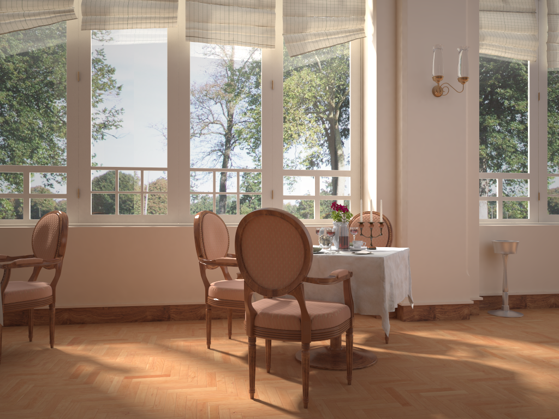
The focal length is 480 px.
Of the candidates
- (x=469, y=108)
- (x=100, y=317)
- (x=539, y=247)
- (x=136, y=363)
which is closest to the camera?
(x=136, y=363)

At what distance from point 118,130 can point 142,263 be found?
117 cm

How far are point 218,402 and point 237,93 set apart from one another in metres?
2.85

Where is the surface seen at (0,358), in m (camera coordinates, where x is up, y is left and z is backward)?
(-0.85, 1.67, -2.89)

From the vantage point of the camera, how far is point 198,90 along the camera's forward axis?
4295 millimetres

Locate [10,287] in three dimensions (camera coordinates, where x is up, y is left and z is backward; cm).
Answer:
(-46, 173, -312)

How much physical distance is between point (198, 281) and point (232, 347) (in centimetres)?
100

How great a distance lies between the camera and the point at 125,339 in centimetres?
350

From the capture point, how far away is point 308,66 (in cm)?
445

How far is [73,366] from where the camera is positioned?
113 inches

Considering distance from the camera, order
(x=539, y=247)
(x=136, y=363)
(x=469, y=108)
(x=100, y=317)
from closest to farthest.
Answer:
(x=136, y=363) < (x=100, y=317) < (x=469, y=108) < (x=539, y=247)

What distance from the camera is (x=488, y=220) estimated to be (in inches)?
186

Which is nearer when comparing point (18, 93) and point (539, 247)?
point (18, 93)

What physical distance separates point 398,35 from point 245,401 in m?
3.29

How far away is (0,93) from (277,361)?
3187mm

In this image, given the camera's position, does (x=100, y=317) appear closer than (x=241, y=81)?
Yes

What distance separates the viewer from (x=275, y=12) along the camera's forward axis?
439 centimetres

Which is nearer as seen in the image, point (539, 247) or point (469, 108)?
point (469, 108)

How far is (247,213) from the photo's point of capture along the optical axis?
14.3 feet

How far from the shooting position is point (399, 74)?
415cm

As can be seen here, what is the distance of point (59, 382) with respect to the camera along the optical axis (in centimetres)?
260

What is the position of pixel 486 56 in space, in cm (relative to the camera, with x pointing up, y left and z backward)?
(156, -202, -474)

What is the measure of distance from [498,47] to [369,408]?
388 centimetres
